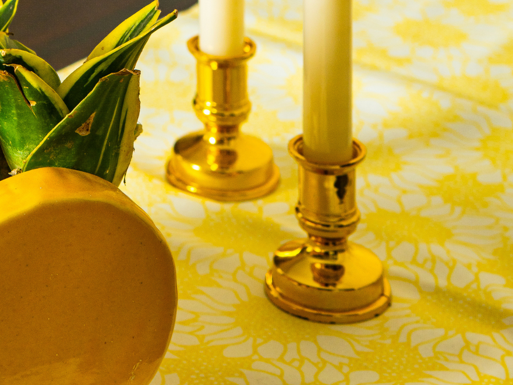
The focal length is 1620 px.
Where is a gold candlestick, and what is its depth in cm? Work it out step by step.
Location: (328, 250)
Opposite edges: (301, 136), (331, 320)
Apparent size = sqrt((331 - 301)**2 + (320 - 136)**2) = 186 px
Physical size ~ 8.7 cm
Depth = focal length * physical size / apparent size = 1620 * 8.7 / 186 = 75.8 cm
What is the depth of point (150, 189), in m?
0.88
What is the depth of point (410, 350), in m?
0.73
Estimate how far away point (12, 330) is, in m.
0.62
